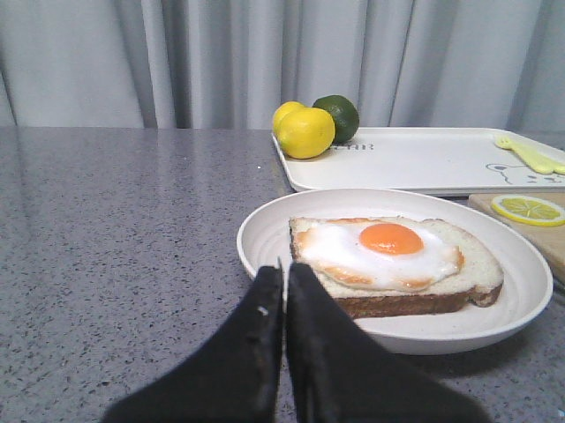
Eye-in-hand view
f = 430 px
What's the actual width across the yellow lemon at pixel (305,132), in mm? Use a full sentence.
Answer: The estimated width of the yellow lemon at pixel (305,132) is 71 mm.
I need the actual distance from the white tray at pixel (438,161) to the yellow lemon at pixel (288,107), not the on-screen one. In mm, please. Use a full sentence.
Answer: Measured point to point, the white tray at pixel (438,161) and the yellow lemon at pixel (288,107) are 210 mm apart.
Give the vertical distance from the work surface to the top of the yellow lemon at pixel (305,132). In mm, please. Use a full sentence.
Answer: The top of the yellow lemon at pixel (305,132) is 57 mm above the work surface.
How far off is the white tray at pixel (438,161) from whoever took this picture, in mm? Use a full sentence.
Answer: The picture puts the white tray at pixel (438,161) at a depth of 562 mm.
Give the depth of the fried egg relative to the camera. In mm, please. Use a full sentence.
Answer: The z-distance from the camera to the fried egg is 279 mm.
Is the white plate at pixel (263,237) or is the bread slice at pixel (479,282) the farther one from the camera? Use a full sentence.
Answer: Between the white plate at pixel (263,237) and the bread slice at pixel (479,282), the one lying at greater depth is the white plate.
